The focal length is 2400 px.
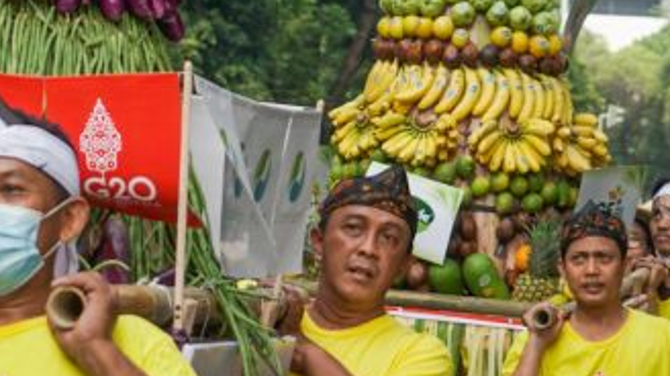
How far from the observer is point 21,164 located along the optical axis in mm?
4118

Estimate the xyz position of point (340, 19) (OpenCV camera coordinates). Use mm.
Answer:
(79, -2626, 37392)

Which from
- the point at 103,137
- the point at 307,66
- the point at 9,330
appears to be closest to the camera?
the point at 9,330

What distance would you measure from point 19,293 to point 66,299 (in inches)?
4.6

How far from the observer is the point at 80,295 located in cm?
398

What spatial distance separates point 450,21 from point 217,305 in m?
5.57

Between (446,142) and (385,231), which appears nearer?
(385,231)

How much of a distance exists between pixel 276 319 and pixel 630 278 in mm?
3419

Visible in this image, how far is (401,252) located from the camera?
6.02 metres

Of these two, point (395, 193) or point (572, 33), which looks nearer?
point (395, 193)

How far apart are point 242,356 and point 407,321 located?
4.01 meters

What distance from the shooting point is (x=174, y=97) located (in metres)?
5.24

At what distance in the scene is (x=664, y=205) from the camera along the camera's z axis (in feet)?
32.3

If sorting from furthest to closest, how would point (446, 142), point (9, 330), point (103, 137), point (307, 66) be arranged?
point (307, 66), point (446, 142), point (103, 137), point (9, 330)

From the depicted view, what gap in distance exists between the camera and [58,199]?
4161 millimetres

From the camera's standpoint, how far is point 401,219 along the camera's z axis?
5989mm

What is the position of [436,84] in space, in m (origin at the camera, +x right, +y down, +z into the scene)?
(0.45, -0.46, 10.74)

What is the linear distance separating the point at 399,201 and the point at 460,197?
3940 mm

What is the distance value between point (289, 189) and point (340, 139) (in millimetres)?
4798

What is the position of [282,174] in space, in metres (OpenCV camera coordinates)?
(-0.13, -0.03, 6.00)

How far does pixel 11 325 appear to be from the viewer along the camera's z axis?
4.07m

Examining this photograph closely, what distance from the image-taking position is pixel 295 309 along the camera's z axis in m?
5.69

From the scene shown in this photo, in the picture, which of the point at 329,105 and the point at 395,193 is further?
the point at 329,105
